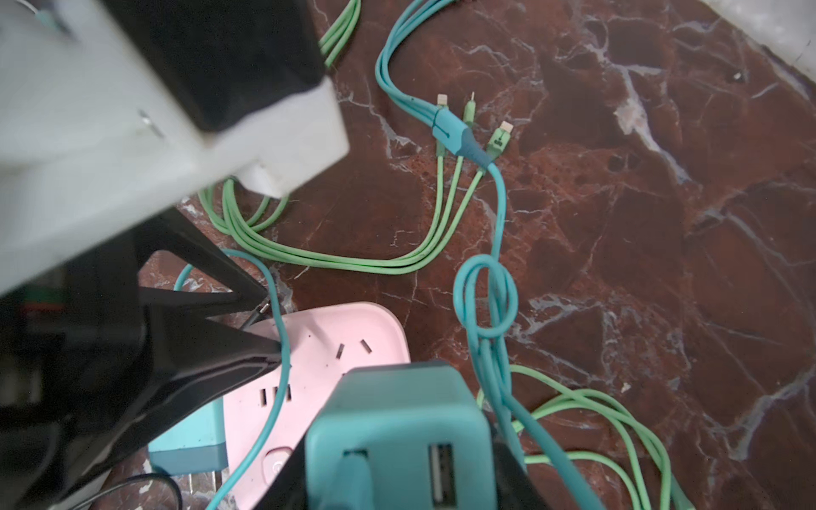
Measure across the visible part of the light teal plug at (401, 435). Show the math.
Real size ≈ 4.0 cm
Opposite edges: (306, 435), (490, 435)
Size in pixels = 490 - 306 = 184 px
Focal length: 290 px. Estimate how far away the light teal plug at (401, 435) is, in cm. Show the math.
Depth = focal length × real size / size in pixels = 290 × 4.0 / 184 = 6.3 cm
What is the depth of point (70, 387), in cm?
6.7
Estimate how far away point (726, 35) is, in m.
0.204
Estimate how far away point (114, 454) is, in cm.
9.3
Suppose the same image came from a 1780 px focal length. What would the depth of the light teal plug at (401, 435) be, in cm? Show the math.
Depth = focal length × real size / size in pixels = 1780 × 4.0 / 184 = 38.7 cm
